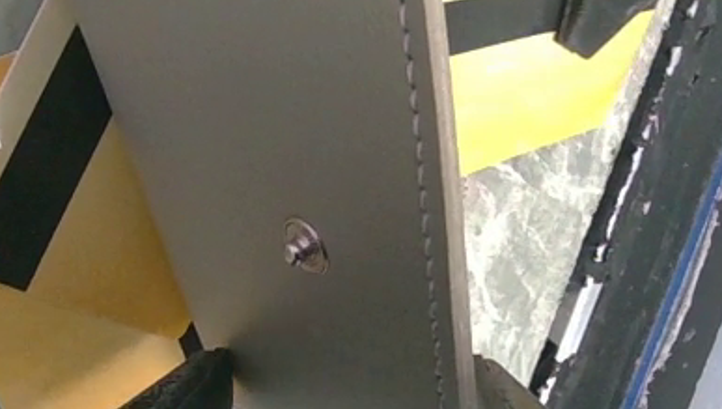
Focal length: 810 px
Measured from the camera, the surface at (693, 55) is 28.0cm away.
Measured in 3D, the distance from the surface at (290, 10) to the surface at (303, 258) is 3.8cm.
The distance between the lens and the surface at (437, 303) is 10.4cm.
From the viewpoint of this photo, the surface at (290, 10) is 9.8cm away.
